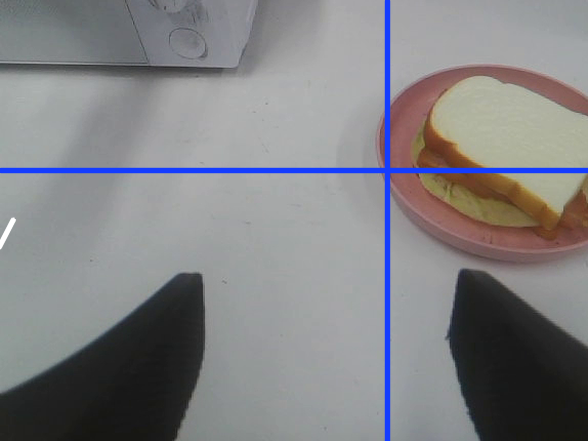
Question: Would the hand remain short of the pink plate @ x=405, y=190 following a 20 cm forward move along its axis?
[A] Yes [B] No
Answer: [A]

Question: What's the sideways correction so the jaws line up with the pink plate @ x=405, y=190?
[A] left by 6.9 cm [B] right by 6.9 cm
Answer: [B]

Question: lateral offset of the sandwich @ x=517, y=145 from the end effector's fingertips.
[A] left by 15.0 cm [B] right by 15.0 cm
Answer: [B]

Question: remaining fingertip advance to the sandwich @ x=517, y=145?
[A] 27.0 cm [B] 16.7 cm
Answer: [A]

